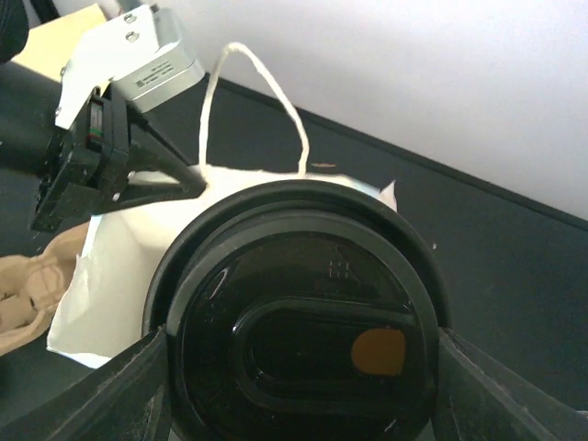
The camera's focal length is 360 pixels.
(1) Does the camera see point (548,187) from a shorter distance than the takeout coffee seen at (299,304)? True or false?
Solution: False
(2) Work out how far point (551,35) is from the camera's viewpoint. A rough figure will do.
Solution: 43 centimeters
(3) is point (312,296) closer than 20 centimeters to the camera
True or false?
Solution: True
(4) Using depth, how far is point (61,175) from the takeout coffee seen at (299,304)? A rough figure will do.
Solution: 15 centimeters
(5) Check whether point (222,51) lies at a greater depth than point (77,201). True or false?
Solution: True
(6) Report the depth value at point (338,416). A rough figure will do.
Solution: 9 centimeters
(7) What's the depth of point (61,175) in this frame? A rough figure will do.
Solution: 18 centimeters
